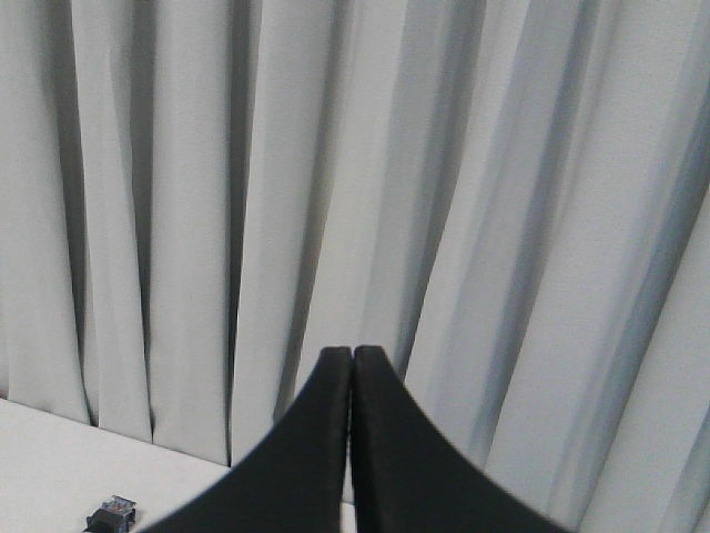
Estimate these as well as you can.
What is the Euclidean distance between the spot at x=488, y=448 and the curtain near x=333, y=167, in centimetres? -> Roughly 39.2 cm in a straight line.
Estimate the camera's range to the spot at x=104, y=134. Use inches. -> Maybe 23.7 in.
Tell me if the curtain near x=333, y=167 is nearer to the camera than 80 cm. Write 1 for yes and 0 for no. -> 1
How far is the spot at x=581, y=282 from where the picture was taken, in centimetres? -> The camera is 54.4 cm from the spot at x=581, y=282.
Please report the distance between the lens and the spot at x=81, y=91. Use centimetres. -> I'd say 59.6 cm.
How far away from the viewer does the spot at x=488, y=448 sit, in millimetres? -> 677 mm or so.
